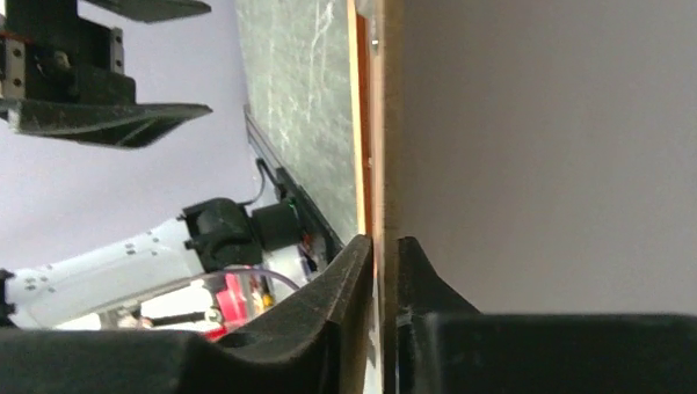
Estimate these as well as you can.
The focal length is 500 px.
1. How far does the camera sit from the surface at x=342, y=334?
3.6 inches.
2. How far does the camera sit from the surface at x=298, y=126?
24.8 inches.
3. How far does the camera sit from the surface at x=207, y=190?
38.0 inches.
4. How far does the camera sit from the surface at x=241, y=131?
36.8 inches.
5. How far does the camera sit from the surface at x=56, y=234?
35.1 inches.
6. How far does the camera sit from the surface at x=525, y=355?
1.2 inches.
